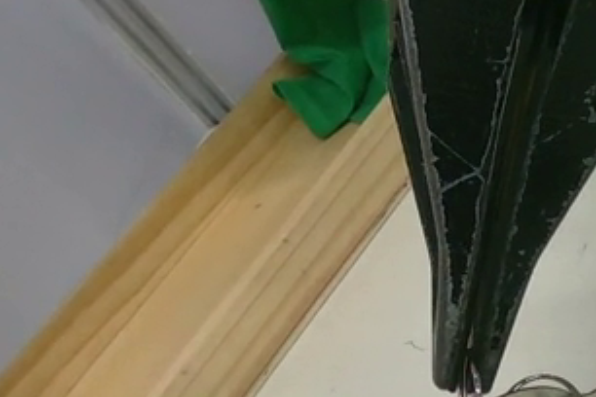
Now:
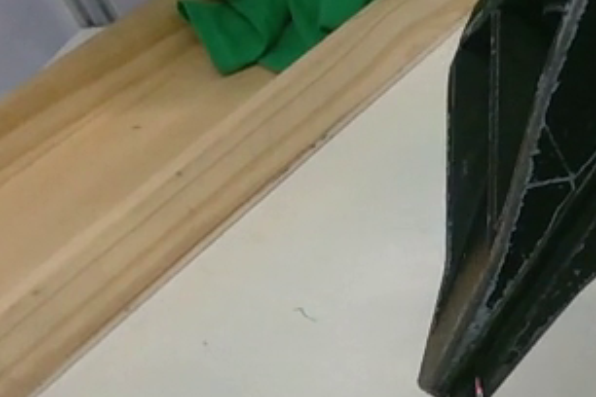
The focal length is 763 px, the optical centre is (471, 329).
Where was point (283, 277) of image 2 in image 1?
[393, 314]
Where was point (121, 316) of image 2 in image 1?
[263, 378]
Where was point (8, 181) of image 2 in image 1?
[165, 278]
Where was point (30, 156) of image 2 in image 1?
[178, 252]
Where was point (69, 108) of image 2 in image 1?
[201, 202]
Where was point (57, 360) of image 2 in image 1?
out of view
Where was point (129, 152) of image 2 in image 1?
[255, 229]
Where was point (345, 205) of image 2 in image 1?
hidden
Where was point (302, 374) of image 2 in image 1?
out of view
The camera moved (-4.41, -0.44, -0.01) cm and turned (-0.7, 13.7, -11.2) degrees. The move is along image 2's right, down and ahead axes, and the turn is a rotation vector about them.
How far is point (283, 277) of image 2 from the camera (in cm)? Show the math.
Same point in image 1: (393, 314)
Lens distortion: small
With the camera's turn undone = (393, 314) rotated by (0.7, -13.7, 11.2) degrees = (207, 269)
Parallax in x = 207 - 283 = -76 px
Pixels from centre = 207 - 471 = -264 px
Depth = (focal length * move right - pixels from centre * move ahead) / parallax = (763 * (-4.41) - (-264) * (-0.01)) / (-76) = (-3364.83 - 2.64) / (-76) = -3367.47 / (-76) = 44.3 cm
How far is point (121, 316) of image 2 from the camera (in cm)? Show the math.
Same point in image 1: (263, 378)
Lens distortion: small
With the camera's turn undone = (263, 378) rotated by (0.7, -13.7, 11.2) degrees = (45, 309)
Parallax in x = 45 - 121 = -76 px
Pixels from centre = 45 - 471 = -426 px
Depth = (focal length * move right - pixels from centre * move ahead) / parallax = (763 * (-4.41) - (-426) * (-0.01)) / (-76) = (-3364.83 - 4.26) / (-76) = -3369.09 / (-76) = 44.3 cm
